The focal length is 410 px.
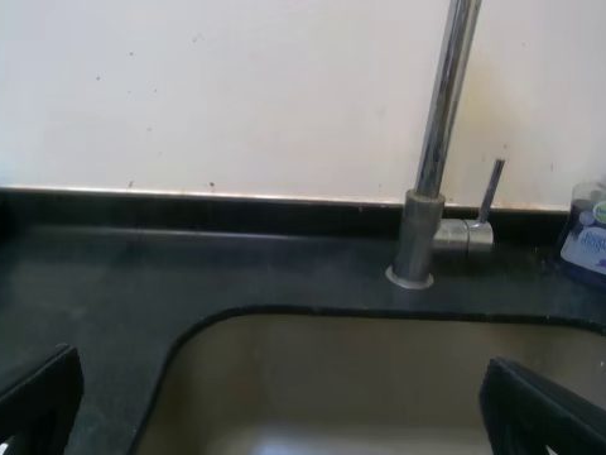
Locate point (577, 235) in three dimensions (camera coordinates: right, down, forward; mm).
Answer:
(302, 9, 466)

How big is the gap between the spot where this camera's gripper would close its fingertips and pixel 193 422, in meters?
0.25

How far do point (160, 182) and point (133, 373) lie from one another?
250 mm

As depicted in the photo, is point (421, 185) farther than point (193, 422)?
Yes

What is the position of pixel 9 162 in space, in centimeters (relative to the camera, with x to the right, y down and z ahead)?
(-35.2, -7.8, 47.8)

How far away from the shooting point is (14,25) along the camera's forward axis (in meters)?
0.42

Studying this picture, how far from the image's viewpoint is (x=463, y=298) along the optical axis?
41.4 cm

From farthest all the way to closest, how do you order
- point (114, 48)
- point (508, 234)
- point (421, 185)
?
point (508, 234)
point (114, 48)
point (421, 185)

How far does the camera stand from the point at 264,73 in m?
0.44

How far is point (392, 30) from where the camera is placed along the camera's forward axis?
1.394ft

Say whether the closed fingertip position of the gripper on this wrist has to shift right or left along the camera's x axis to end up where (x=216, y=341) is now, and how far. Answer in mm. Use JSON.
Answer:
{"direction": "left", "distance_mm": 70}

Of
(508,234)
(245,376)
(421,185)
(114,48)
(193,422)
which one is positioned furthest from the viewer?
(508,234)

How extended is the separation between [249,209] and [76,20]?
10.48 inches

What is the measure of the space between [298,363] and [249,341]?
0.155ft

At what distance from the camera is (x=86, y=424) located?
0.868 feet

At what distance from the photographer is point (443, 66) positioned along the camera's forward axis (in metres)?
0.35

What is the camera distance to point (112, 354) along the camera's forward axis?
1.060 ft

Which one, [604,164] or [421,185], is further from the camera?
[604,164]

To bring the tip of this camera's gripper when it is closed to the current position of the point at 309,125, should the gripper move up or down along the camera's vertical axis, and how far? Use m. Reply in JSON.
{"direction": "up", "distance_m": 0.145}

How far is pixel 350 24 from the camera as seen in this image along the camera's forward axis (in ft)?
1.38

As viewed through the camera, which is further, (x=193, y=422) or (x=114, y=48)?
(x=114, y=48)

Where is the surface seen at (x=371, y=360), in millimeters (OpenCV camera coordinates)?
(61, 119, 370)

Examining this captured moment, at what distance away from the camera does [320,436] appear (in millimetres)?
316

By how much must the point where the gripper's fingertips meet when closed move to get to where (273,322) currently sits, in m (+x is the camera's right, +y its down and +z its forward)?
(-0.023, 0.054, 0.272)

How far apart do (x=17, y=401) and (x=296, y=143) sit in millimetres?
422

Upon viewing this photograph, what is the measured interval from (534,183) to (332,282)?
285 millimetres

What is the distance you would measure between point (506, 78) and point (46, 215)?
0.56m
